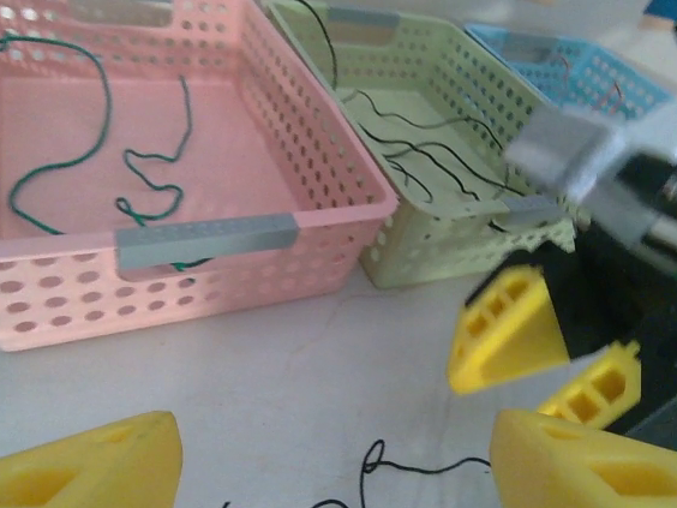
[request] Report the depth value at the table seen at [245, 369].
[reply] 0.256 m.
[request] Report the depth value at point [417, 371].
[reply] 0.284 m.
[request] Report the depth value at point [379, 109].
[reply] 0.496 m.
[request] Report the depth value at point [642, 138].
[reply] 0.132 m.
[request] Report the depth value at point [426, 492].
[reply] 0.234 m.
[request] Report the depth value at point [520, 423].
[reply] 0.083 m.
